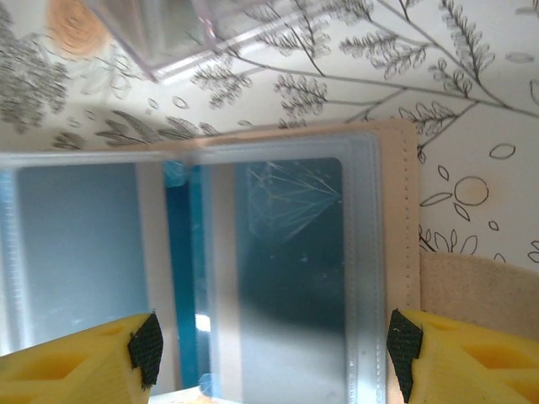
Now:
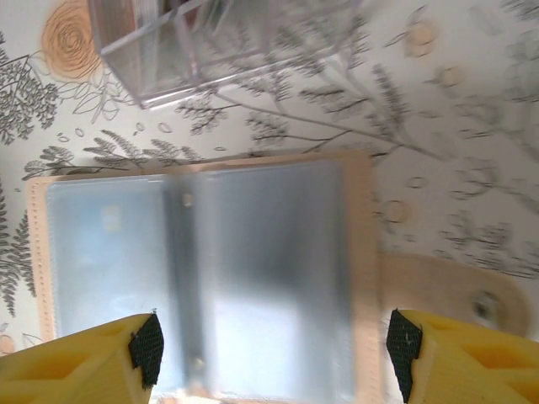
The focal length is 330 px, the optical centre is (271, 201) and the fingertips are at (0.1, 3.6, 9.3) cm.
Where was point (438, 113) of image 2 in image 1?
[534, 54]
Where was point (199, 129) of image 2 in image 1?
[219, 101]
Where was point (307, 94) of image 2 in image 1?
[351, 46]
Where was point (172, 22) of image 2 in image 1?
out of view
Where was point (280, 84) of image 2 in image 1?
[315, 36]
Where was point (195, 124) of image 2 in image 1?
[215, 96]
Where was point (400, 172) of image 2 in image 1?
[478, 139]
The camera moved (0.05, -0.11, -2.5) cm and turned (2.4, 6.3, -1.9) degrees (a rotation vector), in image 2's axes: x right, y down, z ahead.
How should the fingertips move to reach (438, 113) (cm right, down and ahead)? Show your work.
Same point in image 1: (534, 54)
Lens distortion: small
Without the rotation = (534, 54) rotated by (-2.4, -6.3, 1.9) degrees = (480, 88)
Disparity in x = 480 - 438 = 42 px
Pixels from centre = 480 - 271 = 209 px
Depth = (focal length * move right - pixels from centre * move ahead) / disparity = (330 * 0.05 - 209 * (-2.5)) / 42 = (16.5 - (-522.5)) / 42 = 539 / 42 = 12.8 cm
Right of the camera = (x - centre x) * depth / focal length = (438 - 271) * 12.8 / 330 = 6.5 cm
Down from the camera = (y - centre y) * depth / focal length = (113 - 201) * 12.8 / 330 = -3.4 cm
From the fingertips = (right, down, depth) - fingertips = (6.5, -3.4, 12.8) - (0.1, 3.6, 9.3) = (6.4, -7.0, 3.5) cm
Would closing now pinch that exact spot? no
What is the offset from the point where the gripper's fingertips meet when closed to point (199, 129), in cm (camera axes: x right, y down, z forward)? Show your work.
Same point in image 1: (219, 101)
Lens distortion: small
Without the rotation = (219, 101) rotated by (-2.4, -6.3, 1.9) degrees = (185, 112)
Disparity in y = 112 - 129 = -17 px
Pixels from centre = 112 - 201 = -89 px
Depth = (focal length * move down - pixels from centre * move ahead) / disparity = (330 * (-0.11) - (-89) * (-2.5)) / (-17) = (-36.3 - 222.5) / (-17) = -258.8 / (-17) = 15.2 cm
Right of the camera = (x - centre x) * depth / focal length = (199 - 271) * 15.2 / 330 = -3.3 cm
Down from the camera = (y - centre y) * depth / focal length = (129 - 201) * 15.2 / 330 = -3.3 cm
From the fingertips = (right, down, depth) - fingertips = (-3.3, -3.3, 15.2) - (0.1, 3.6, 9.3) = (-3.4, -6.9, 5.9) cm
Would closing now pinch that exact spot? no
